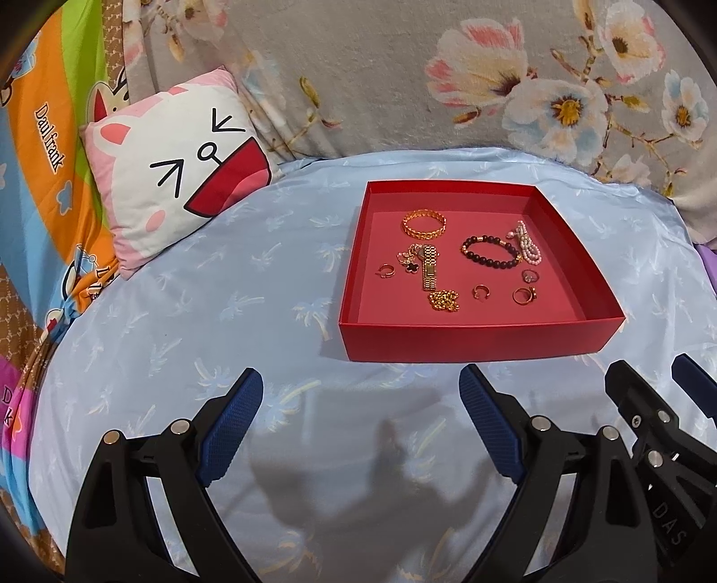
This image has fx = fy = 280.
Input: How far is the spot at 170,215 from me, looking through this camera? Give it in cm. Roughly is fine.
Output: Depth: 37 cm.
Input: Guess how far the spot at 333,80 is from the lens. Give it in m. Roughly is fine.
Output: Estimated at 0.39 m.
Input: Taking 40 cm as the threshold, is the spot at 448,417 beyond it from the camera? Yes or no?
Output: No.
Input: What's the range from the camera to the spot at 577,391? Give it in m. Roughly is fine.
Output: 0.16 m from the camera.
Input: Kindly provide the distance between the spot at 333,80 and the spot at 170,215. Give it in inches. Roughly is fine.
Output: I'd say 15 in.
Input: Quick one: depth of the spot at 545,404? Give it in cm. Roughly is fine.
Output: Close to 17 cm.
